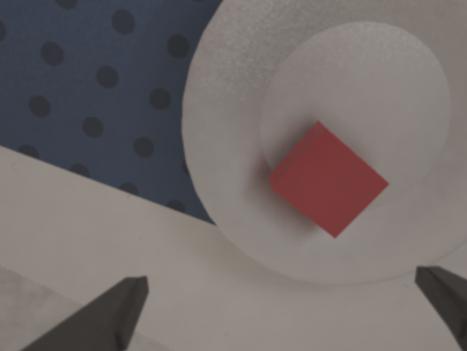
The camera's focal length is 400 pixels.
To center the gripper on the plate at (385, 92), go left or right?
right

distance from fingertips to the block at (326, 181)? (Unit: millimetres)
about 91 millimetres

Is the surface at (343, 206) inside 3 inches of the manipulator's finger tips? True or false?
false

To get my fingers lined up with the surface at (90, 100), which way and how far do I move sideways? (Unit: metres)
0.092 metres left

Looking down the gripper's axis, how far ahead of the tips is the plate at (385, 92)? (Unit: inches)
about 4.2 inches

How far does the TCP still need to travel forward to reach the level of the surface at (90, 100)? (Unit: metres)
about 0.110 metres

